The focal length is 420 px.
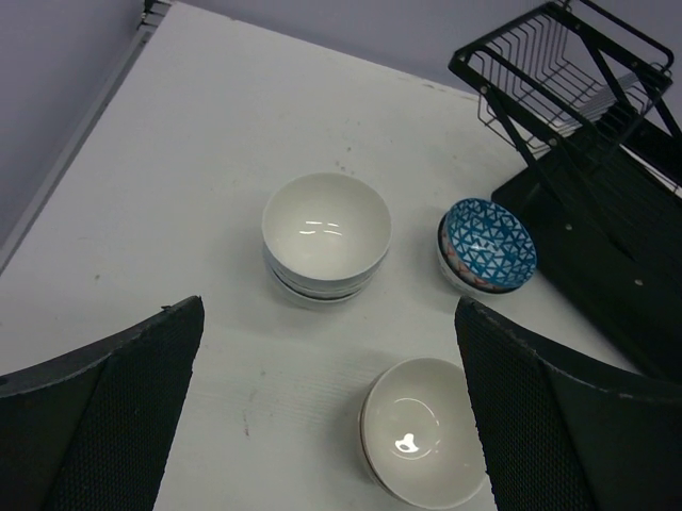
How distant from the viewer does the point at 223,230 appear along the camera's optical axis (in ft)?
1.541

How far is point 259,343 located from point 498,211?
0.318 m

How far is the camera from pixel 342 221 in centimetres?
40.7

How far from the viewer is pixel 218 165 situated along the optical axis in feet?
1.674

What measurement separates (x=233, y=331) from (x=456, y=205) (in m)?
0.280

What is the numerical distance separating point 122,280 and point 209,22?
1.429 ft

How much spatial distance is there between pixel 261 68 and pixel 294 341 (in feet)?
1.353

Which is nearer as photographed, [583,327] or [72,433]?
[72,433]

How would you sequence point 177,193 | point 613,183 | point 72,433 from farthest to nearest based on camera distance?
1. point 613,183
2. point 177,193
3. point 72,433

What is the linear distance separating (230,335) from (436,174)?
1.179 feet

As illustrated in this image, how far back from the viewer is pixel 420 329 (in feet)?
1.543

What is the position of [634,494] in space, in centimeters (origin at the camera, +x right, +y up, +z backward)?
(4.3, -3.5, -6.2)

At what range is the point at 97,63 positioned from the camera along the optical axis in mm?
551

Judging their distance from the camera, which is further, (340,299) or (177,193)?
(177,193)

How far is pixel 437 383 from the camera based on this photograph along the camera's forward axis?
1.238ft

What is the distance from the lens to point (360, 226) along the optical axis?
401 mm

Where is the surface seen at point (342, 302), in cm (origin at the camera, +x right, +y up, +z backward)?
(-0.6, -4.9, -46.3)

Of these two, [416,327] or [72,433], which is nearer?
[72,433]

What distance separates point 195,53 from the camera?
1.934ft

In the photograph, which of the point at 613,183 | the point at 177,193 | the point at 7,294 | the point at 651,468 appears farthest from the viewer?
the point at 613,183

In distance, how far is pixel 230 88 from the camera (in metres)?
0.575

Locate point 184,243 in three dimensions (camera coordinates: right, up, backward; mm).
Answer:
(-178, 17, -452)

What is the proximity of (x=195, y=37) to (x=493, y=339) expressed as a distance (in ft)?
2.161
